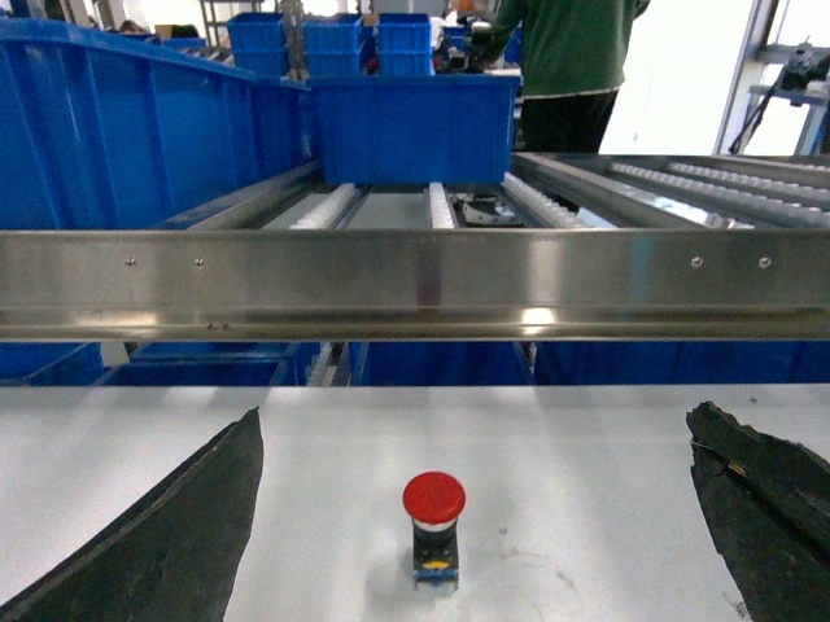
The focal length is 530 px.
(1) To center the red cap on the gripper's axis, what sideways and vertical motion is required? Roughly is fine.
Solution: left: 2 mm and down: 182 mm
(2) Along the approach vector, what's the offset from the TCP to the red cap? Roughly is fine.
Solution: 146 mm
